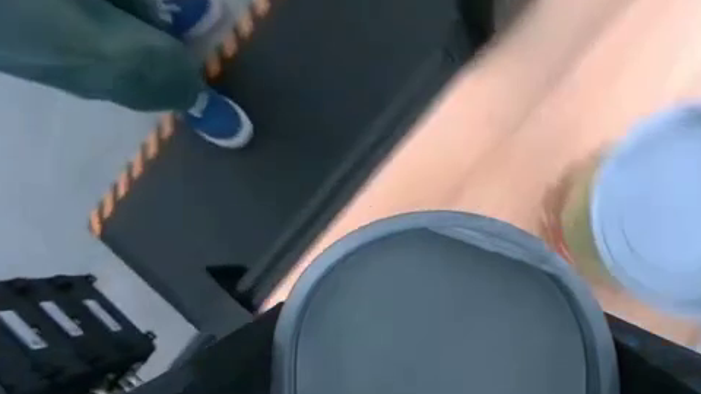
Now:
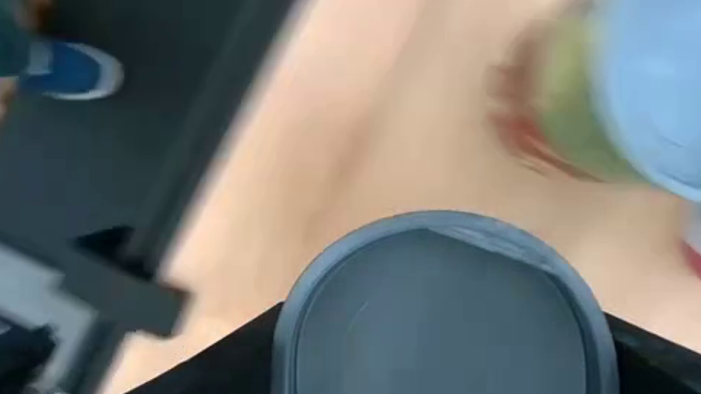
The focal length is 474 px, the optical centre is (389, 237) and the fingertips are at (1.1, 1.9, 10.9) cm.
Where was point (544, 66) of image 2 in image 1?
[570, 192]
